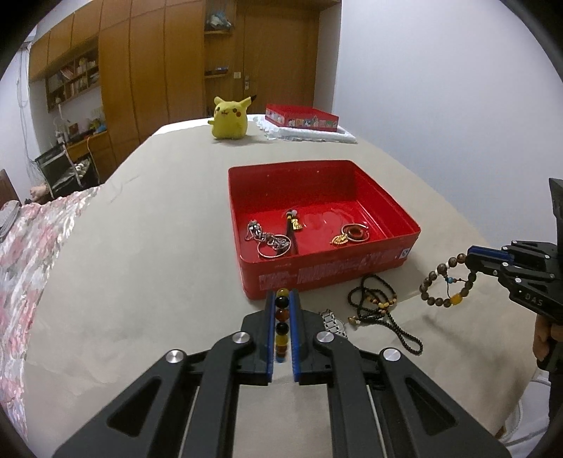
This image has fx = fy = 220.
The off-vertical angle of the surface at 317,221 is 89 deg.
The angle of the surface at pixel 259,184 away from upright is 8 deg.
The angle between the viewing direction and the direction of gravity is 50 deg.
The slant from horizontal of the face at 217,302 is 0 deg.
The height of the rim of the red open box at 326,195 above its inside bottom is 0.064m.
